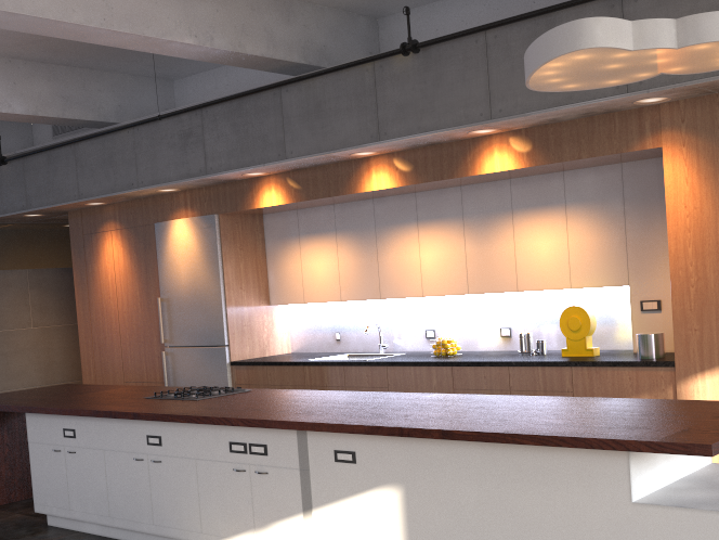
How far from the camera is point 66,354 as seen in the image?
1199 centimetres

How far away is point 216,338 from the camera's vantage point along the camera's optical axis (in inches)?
362

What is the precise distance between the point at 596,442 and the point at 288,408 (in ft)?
7.80

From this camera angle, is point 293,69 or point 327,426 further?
point 293,69

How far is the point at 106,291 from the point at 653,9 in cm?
678

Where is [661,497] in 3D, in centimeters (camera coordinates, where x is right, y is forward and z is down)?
(134, 414, 101)

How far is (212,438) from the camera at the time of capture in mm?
6016

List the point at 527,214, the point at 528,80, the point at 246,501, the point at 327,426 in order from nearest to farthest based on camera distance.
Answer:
1. the point at 528,80
2. the point at 327,426
3. the point at 246,501
4. the point at 527,214

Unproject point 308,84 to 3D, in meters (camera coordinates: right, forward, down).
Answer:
(-0.40, 7.60, -1.44)

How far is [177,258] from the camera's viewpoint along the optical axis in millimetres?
9515

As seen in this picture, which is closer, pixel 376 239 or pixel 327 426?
pixel 327 426

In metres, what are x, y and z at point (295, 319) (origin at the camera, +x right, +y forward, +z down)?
(-0.64, 9.66, 0.50)

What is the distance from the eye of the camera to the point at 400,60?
6971 mm

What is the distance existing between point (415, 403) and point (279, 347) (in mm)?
4101

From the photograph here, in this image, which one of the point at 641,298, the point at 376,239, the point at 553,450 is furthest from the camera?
the point at 376,239

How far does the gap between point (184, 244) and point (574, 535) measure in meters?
5.97

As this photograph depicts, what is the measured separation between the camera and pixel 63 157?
999 cm

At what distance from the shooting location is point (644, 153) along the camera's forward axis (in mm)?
6459

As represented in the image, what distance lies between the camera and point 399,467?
4991 mm

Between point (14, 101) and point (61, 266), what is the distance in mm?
3529

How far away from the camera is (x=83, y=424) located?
7.00m

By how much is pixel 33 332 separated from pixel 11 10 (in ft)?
21.0

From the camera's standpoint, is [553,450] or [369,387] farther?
[369,387]
